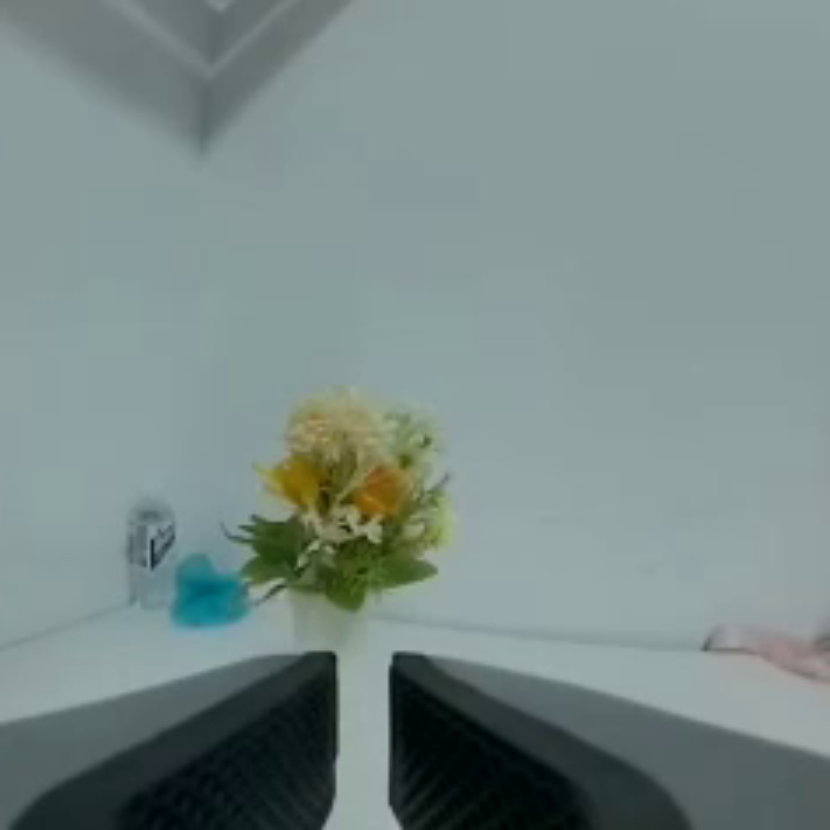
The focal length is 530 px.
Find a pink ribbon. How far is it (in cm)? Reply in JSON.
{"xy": [789, 653], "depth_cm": 54.9}
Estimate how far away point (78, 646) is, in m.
0.605
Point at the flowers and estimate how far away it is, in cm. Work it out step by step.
Location: (348, 506)
Edges: (333, 603), (363, 402)
Size in the image = sqrt((363 - 333)**2 + (603 - 402)**2) = 203 px
Real size ~ 11.4 cm
Depth = focal length * real size / size in the image = 530 * 11.4 / 203 = 29.8 cm
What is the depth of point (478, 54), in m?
0.748
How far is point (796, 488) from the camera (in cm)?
57.3
